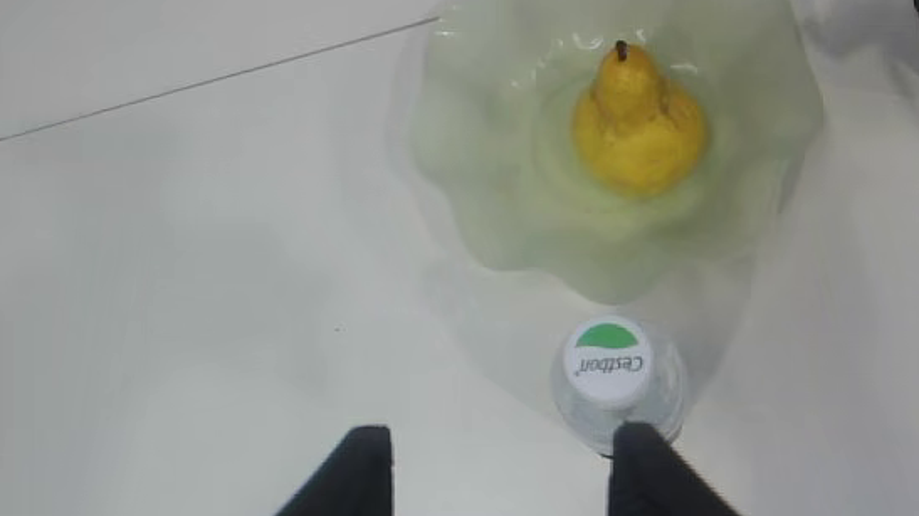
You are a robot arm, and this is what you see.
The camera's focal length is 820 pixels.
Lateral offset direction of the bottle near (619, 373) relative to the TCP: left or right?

Right.

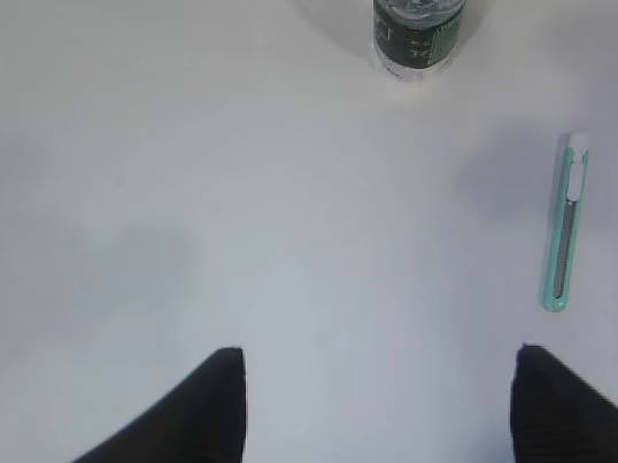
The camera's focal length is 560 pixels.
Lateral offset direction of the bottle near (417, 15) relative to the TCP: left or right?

Right.

